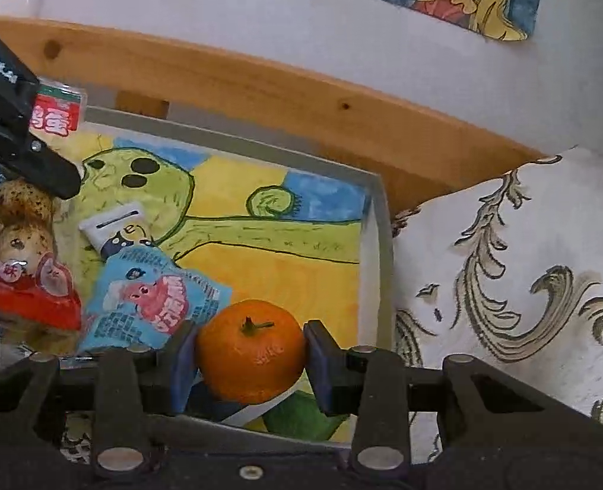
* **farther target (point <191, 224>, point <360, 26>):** Point <360, 26>.
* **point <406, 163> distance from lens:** 0.35 meters.
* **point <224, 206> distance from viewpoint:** 0.32 meters.
